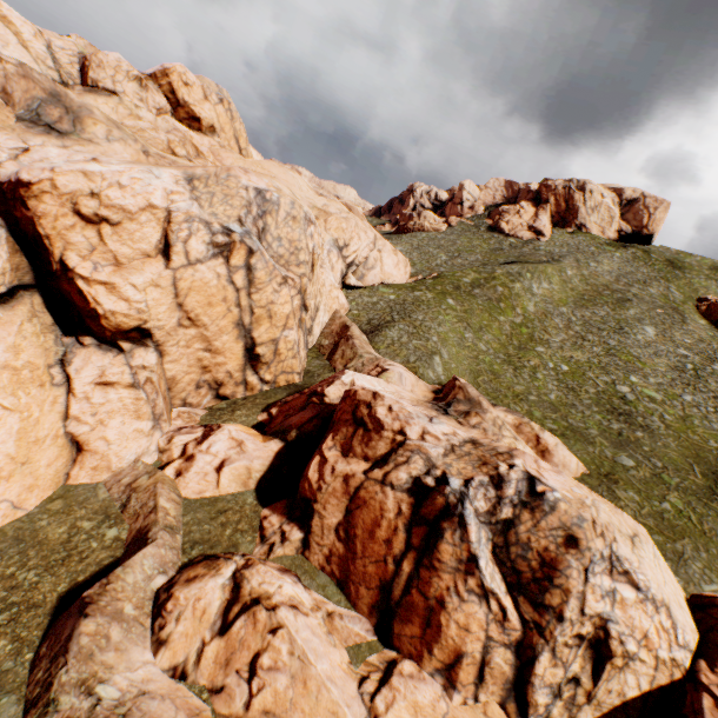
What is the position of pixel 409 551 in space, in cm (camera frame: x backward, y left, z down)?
(-1540, -203, 783)

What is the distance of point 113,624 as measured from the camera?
12.7m

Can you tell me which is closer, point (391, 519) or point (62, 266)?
point (391, 519)

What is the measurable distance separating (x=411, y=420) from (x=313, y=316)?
1940cm

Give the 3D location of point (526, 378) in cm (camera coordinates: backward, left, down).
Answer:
(-3912, -1729, 201)

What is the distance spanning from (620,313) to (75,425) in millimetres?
63507

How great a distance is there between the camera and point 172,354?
22.9m

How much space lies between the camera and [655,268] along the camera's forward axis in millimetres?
69922

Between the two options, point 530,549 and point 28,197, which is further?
point 28,197

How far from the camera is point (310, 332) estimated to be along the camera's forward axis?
1335 inches

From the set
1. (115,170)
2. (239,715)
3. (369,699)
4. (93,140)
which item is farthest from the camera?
(93,140)

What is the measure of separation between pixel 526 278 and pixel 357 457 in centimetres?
4630

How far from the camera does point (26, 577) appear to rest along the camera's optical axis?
46.5 feet

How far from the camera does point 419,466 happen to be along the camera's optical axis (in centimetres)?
1715

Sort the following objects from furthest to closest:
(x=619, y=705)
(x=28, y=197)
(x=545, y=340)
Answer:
1. (x=545, y=340)
2. (x=28, y=197)
3. (x=619, y=705)

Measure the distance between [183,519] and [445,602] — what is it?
40.3ft

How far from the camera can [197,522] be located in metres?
17.9

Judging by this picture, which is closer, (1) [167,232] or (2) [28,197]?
(2) [28,197]

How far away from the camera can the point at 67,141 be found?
24525mm

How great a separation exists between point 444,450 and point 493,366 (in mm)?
23627

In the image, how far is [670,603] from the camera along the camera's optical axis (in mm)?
14429

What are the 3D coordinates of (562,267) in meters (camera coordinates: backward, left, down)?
(-62.28, -33.36, -15.00)

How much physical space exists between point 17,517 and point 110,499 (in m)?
3.42
